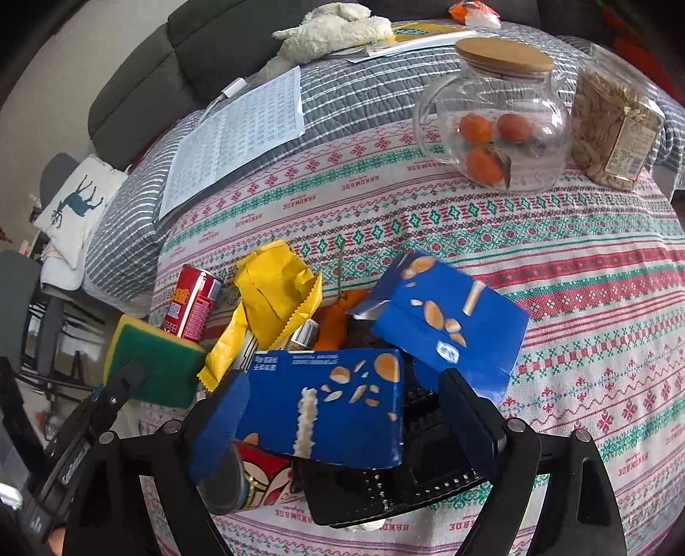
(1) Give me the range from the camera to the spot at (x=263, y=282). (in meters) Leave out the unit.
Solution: 0.21
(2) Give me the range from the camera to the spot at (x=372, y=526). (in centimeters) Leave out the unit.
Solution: 13
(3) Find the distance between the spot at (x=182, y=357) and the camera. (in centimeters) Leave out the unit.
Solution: 18
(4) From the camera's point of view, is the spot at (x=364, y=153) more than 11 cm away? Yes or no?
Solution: Yes.
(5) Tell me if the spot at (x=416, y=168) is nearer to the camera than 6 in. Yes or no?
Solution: No.
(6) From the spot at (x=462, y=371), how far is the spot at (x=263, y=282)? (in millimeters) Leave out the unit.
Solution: 164
